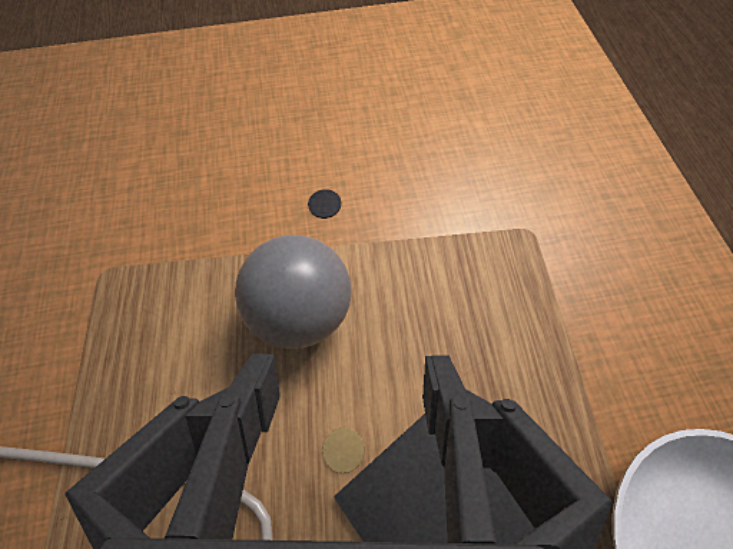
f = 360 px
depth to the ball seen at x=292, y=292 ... 17.8cm
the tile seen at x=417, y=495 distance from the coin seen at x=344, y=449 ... 4.7cm
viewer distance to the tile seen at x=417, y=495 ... 19.5cm
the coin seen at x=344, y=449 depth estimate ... 20.7cm
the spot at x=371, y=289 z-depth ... 24.6cm
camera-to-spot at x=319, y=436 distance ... 21.2cm
